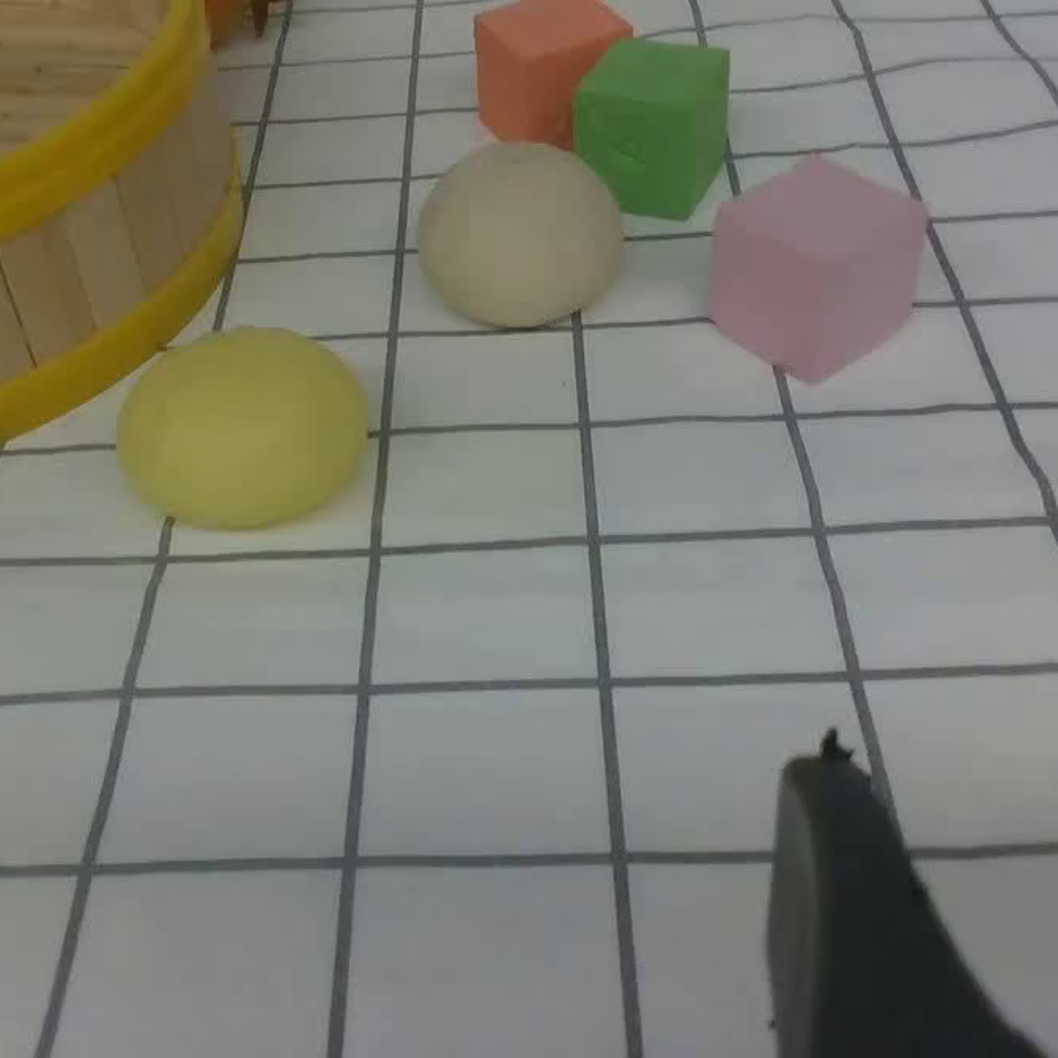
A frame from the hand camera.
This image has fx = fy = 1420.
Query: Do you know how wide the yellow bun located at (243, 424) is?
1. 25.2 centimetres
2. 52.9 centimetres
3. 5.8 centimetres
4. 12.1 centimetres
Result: 3
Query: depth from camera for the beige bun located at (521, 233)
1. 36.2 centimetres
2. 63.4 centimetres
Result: 1
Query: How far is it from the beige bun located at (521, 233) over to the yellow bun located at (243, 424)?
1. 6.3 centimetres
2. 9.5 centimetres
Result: 2
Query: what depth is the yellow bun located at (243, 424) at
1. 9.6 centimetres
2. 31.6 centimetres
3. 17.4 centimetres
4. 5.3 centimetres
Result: 2
